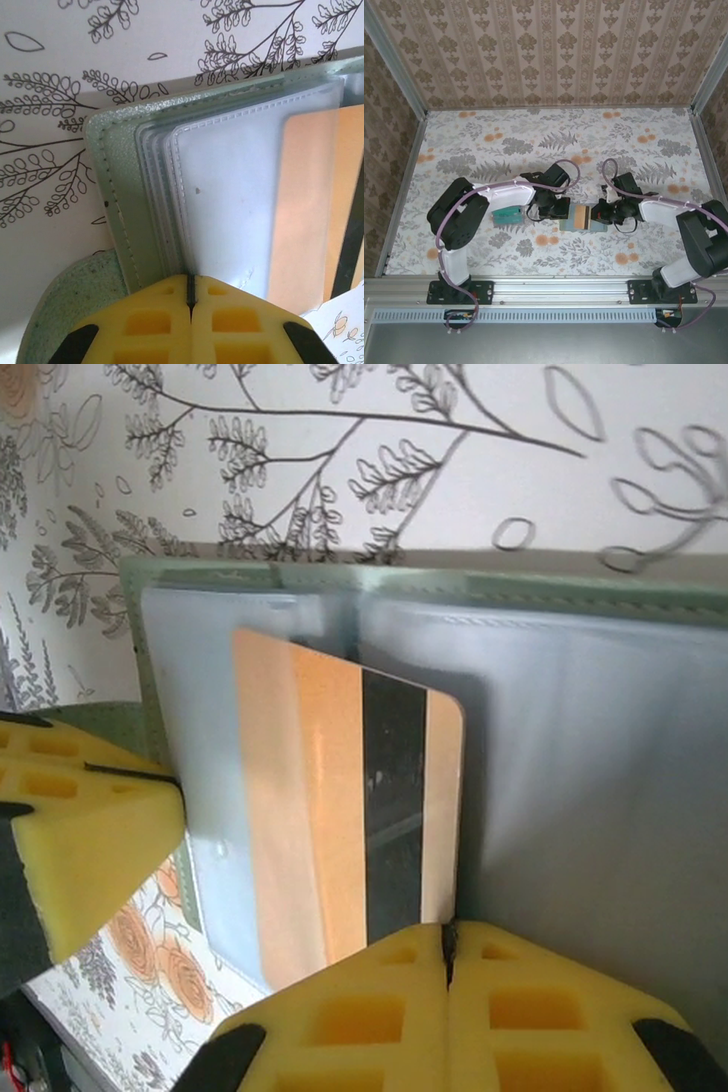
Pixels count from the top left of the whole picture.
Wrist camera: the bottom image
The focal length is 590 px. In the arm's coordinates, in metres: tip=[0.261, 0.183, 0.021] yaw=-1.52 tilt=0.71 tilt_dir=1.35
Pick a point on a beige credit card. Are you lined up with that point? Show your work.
Beige credit card: at (329, 802)
Going straight down, the gripper lands at: (485, 923)
Error right in the image ≈ -0.030 m
Error up in the image ≈ 0.017 m
Image right, in the arm's axes = (cos(yaw), sin(yaw)) = (cos(-1.52), sin(-1.52)) = (0.051, -0.999)
Image up, in the arm's axes = (-sin(yaw), cos(yaw)) = (0.999, 0.051)
Move = error right * image right + error up * image up = -0.030 * (0.051, -0.999) + 0.017 * (0.999, 0.051) = (0.015, 0.031) m
Target = tip + move = (0.261, 0.183) + (0.015, 0.031) = (0.276, 0.214) m
Distance to move = sqrt(0.015^2 + 0.031^2) = 0.034 m
Lined up (within 0.02 m)? 0.034 >= 0.02, so no
